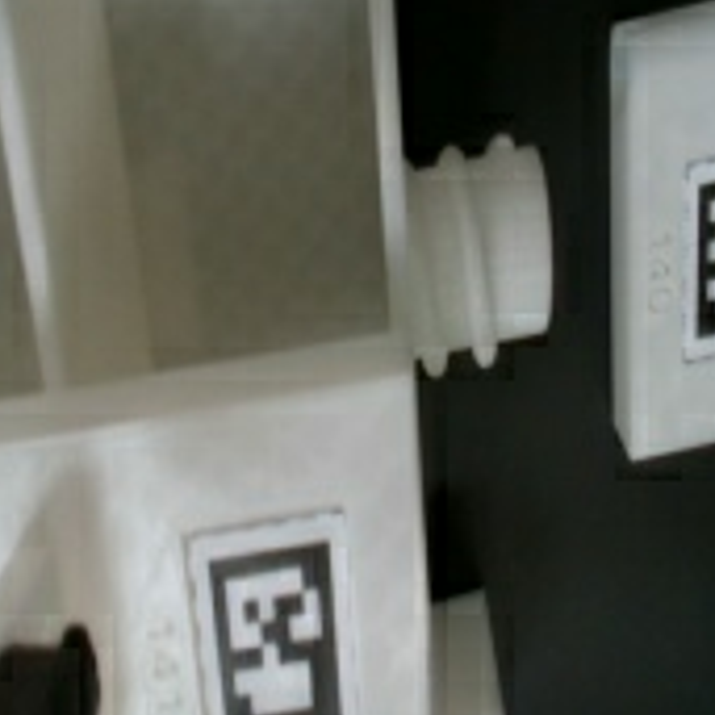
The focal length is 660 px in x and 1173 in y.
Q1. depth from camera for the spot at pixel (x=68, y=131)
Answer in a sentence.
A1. The range from the camera to the spot at pixel (x=68, y=131) is 0.126 meters.

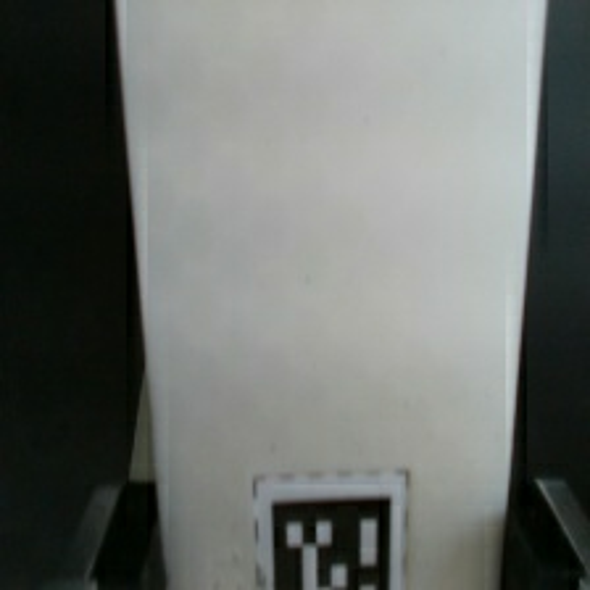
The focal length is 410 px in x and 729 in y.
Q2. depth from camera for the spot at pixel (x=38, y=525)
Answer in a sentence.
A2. The range from the camera to the spot at pixel (x=38, y=525) is 0.230 meters.

